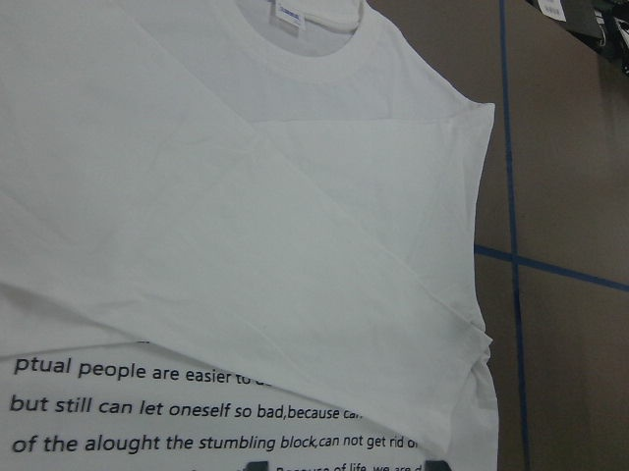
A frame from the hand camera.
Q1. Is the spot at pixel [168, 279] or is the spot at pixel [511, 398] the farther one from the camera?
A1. The spot at pixel [511, 398].

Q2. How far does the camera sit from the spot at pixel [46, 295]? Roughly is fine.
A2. 27cm.

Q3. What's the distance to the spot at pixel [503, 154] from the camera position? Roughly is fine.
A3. 57cm.

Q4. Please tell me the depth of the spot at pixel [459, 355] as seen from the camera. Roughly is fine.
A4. 45cm.

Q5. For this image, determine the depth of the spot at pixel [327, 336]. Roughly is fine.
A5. 37cm.

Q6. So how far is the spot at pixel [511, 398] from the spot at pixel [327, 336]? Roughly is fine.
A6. 25cm.

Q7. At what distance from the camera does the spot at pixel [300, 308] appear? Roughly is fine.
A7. 37cm.

